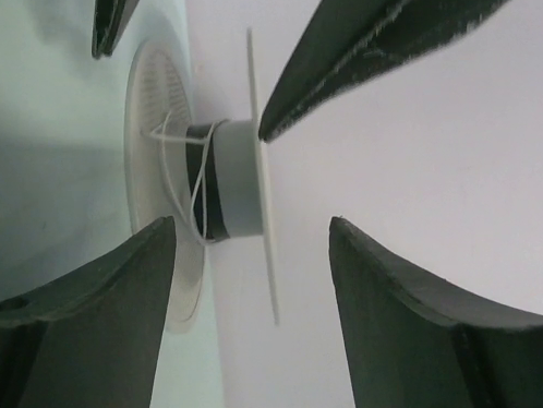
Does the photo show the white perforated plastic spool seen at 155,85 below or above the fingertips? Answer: above
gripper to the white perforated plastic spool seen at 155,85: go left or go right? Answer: left
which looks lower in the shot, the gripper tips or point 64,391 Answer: point 64,391
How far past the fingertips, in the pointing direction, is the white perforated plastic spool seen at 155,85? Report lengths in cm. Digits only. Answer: 13.2
